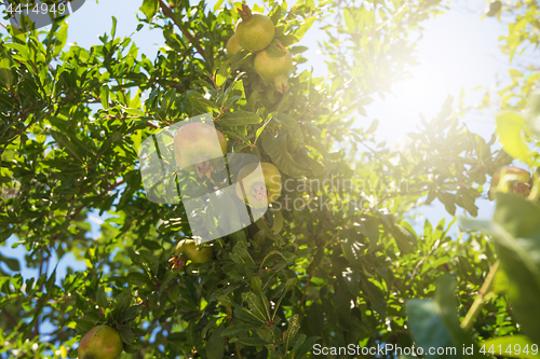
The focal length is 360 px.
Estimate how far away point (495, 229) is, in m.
0.221
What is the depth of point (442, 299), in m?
0.227
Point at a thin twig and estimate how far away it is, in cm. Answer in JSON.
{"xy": [480, 299], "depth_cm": 26.2}
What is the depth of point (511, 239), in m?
0.217
